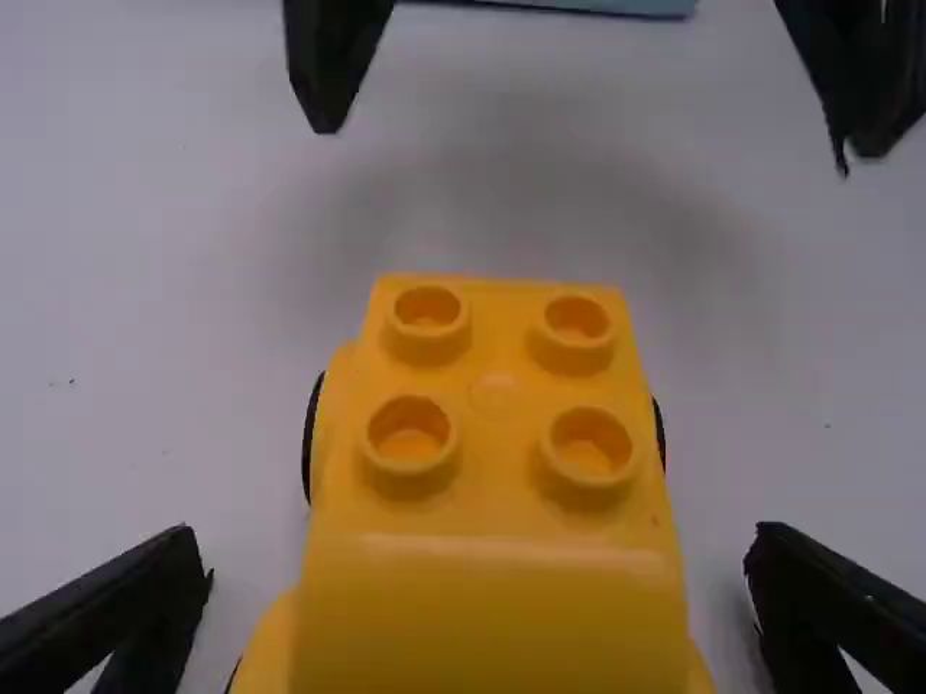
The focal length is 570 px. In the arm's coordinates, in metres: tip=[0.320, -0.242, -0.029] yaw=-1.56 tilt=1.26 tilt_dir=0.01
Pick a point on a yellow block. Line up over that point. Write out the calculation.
Yellow block: at (494, 545)
Spot straight below the gripper: (478, 557)
Offset right in the picture ≈ 0.002 m
Offset up in the picture ≈ -0.014 m, after correcting for the viewing angle (in raw pixels, the point is above the landing spot)
Picture right, in the arm's axes = (cos(yaw), sin(yaw)) = (cos(-1.56), sin(-1.56)) = (0.011, -1.000)
Picture up, in the arm's axes = (-sin(yaw), cos(yaw)) = (1.000, 0.011)
Move = offset right × picture right + offset up × picture up = 0.002 × (0.011, -1.000) + (-0.014) × (1.000, 0.011) = (-0.014, -0.002) m
Goal = tip + move = (0.320, -0.242) + (-0.014, -0.002) = (0.306, -0.244) m
Length of the move = √((-0.014)² + (-0.002)²) = 0.014 m
Lined up to begin with (within 0.02 m)? 0.014 < 0.02, so yes
